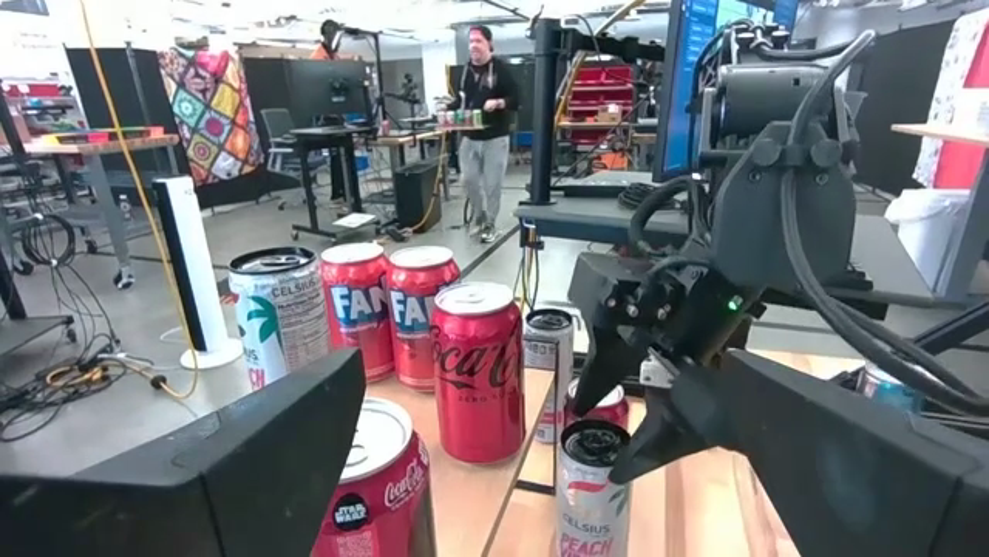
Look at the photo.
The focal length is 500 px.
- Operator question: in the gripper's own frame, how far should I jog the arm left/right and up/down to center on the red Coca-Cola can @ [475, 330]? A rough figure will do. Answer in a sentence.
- Shift 1 inch left and 3 inches down.
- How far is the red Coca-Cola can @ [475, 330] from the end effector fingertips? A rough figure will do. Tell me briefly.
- Around 9 inches, I'd say.
